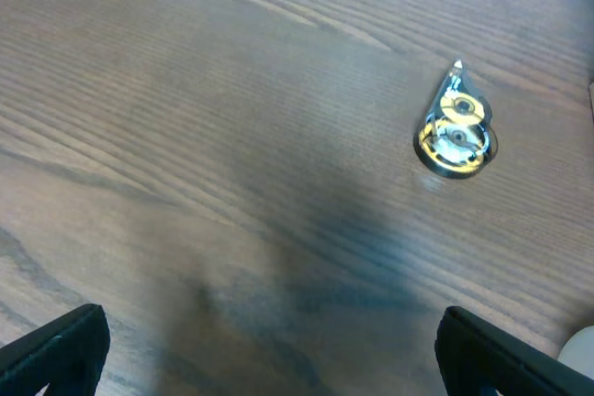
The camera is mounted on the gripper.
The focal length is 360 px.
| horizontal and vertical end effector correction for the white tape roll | Right 0.140 m / down 0.057 m |
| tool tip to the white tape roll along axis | 0.038 m |
